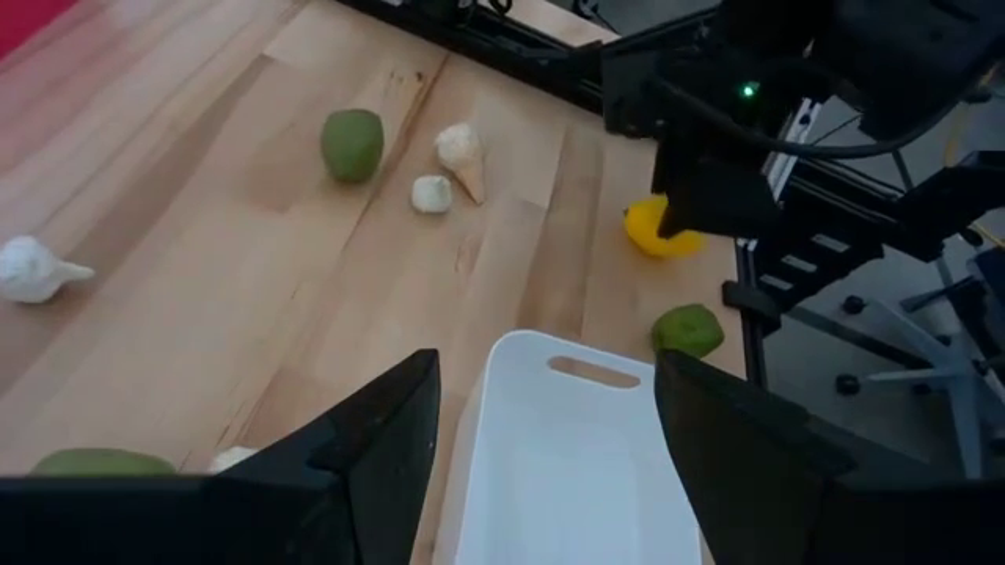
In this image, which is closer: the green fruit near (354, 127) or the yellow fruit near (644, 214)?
The nearer one is the green fruit.

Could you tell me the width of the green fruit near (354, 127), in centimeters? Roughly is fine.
Best guess: 4 centimeters.

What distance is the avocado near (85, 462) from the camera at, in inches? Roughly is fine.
I'd estimate 9 inches.

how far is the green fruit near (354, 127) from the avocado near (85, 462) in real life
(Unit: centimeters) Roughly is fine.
About 25 centimeters apart.

